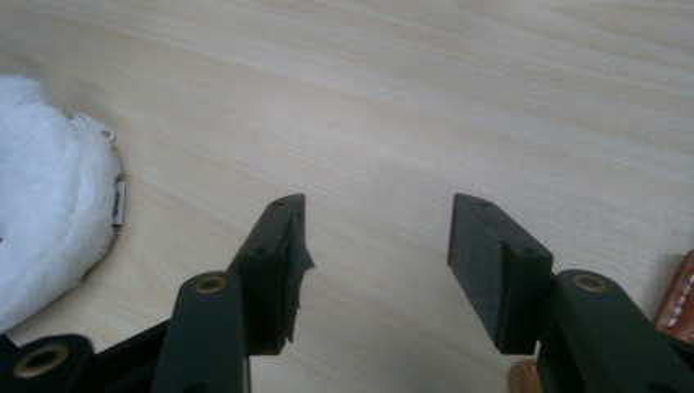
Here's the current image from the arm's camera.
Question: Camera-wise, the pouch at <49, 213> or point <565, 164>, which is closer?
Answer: point <565, 164>

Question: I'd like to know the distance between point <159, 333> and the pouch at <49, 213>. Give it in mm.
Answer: 164 mm

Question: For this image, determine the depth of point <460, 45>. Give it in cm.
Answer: 16.4 cm

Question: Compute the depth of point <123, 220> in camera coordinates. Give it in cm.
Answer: 19.4 cm

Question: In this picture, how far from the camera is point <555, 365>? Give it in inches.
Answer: 2.6 in

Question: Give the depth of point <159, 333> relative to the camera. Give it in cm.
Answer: 6.3 cm

